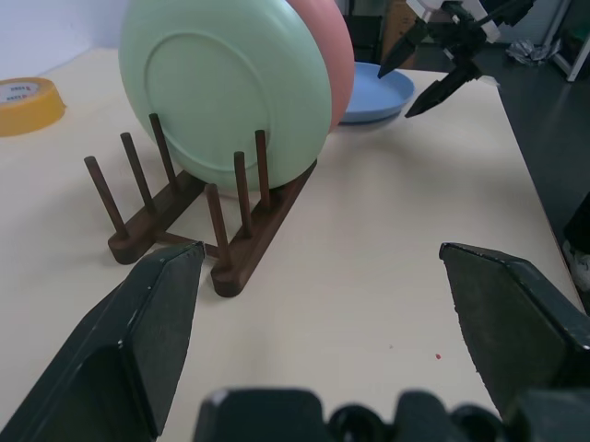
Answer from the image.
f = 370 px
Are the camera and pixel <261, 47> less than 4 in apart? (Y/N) N
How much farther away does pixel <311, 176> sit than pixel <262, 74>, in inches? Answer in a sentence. Pixel <311, 176> is 5.3 in farther back.
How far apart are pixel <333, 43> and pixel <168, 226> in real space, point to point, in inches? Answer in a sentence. They're about 8.1 in apart.
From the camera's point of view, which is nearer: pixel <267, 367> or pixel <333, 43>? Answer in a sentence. Pixel <267, 367> sits closer.
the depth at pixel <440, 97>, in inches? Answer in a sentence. The camera is 15.4 in from pixel <440, 97>.
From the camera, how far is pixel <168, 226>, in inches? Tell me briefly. Depth: 12.8 in.
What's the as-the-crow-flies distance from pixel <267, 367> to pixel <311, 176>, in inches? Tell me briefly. About 8.4 in, straight-line.
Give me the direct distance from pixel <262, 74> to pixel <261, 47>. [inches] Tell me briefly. Roughly 0.7 in.
